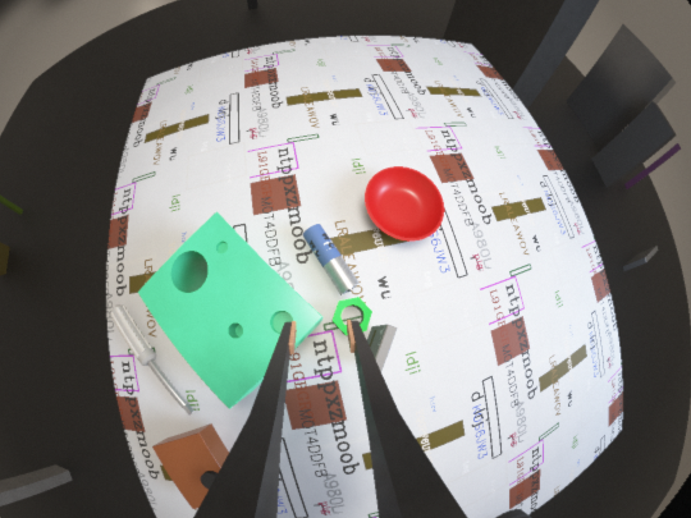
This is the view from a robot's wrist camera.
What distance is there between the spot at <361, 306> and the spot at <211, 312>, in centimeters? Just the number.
12.9

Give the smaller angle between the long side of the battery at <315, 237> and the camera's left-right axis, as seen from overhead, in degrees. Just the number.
57

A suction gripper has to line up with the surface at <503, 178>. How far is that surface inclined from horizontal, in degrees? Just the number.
0

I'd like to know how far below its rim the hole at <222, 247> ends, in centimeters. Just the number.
0.4

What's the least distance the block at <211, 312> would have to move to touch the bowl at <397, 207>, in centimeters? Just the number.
10.0

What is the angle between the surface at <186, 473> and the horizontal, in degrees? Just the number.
0

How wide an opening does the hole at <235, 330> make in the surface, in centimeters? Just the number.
1.2

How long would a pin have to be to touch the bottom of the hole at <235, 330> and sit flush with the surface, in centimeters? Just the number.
1.8

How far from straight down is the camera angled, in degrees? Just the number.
16

